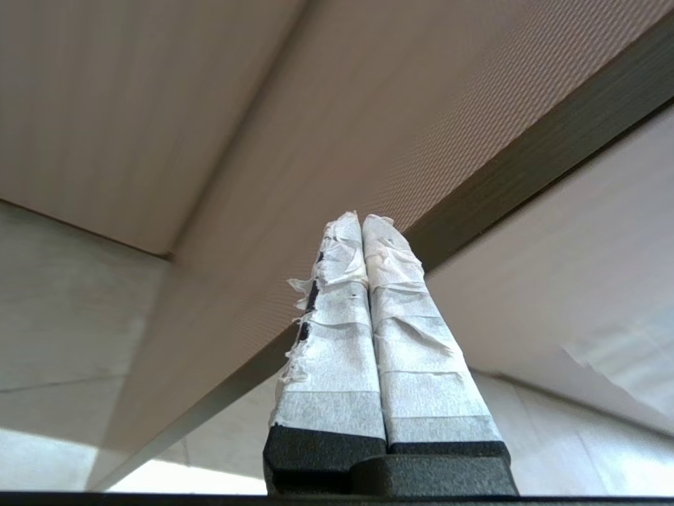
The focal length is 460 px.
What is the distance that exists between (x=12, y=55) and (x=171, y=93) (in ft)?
0.596

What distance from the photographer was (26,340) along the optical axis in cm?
69.1

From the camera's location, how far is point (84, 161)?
0.655 meters

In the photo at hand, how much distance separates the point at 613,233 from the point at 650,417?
1.036 m

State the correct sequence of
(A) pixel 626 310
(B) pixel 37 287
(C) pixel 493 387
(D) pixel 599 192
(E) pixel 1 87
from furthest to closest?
(C) pixel 493 387 > (A) pixel 626 310 > (B) pixel 37 287 > (D) pixel 599 192 > (E) pixel 1 87

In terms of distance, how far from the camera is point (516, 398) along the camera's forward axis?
1260mm

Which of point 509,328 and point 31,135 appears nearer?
point 31,135

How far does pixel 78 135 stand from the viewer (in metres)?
0.614

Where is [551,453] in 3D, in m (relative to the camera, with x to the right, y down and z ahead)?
(0.573, 0.538, 1.227)

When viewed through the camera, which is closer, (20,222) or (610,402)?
(20,222)

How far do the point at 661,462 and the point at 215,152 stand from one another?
1.723m

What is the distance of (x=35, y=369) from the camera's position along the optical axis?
680 millimetres

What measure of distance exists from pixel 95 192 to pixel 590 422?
4.815 ft

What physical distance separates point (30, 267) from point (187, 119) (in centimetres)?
41.5

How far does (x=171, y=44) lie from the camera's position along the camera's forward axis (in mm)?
497

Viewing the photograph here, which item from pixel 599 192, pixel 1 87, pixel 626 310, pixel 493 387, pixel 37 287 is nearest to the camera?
pixel 1 87

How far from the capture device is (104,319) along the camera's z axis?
0.776 metres

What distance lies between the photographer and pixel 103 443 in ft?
2.220

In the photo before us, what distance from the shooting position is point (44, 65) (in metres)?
0.526

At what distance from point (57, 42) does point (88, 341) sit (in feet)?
1.532

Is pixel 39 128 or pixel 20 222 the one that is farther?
pixel 20 222

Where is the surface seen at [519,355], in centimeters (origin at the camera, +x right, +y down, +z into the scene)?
(42.5, 23.9, 107.6)

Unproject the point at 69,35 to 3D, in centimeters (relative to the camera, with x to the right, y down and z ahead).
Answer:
(-29.5, -24.0, 49.2)
